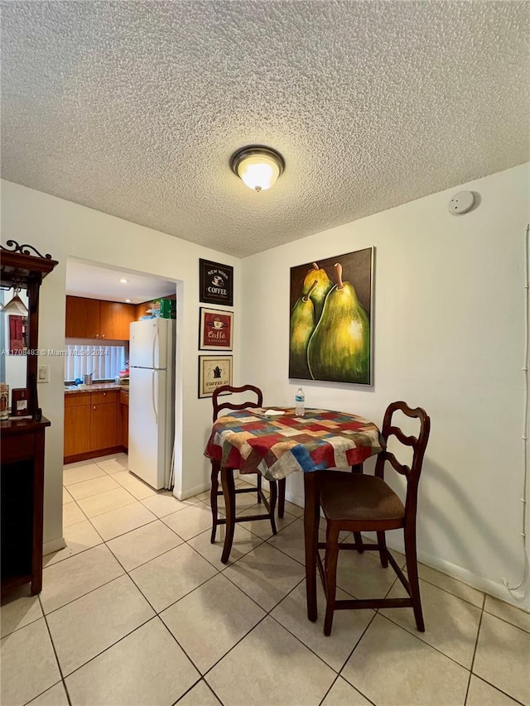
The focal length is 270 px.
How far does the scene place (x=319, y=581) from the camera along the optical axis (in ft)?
5.54

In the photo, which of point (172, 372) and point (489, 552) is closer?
point (489, 552)

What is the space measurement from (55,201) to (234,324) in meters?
1.81

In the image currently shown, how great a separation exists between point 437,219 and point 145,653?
2882 mm

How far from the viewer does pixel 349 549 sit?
1.83m

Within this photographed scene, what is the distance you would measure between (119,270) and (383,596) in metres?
2.92

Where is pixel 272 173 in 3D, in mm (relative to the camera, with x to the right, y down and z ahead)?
(40, -1012, 1538)

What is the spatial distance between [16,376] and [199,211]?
1.70m

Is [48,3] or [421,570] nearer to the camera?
[48,3]

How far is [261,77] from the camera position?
42.6 inches

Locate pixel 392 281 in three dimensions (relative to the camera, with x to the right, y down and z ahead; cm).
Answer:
(95, -53, 204)

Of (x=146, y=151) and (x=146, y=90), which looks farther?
(x=146, y=151)

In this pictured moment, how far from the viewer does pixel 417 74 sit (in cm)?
107

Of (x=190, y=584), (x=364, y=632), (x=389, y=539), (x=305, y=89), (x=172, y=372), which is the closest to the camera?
(x=305, y=89)

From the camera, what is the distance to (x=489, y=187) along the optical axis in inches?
64.9

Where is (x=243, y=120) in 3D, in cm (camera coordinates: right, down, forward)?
(-10, -109, 128)

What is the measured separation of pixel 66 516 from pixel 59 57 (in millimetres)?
2919

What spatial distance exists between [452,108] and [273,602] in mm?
2602

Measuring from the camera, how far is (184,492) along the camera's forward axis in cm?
263

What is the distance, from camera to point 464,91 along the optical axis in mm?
1135

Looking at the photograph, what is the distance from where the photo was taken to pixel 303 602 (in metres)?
1.51

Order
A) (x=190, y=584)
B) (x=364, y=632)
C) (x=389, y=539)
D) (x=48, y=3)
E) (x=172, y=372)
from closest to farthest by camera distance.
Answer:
(x=48, y=3) → (x=364, y=632) → (x=190, y=584) → (x=389, y=539) → (x=172, y=372)

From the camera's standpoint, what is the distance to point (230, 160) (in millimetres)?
1549
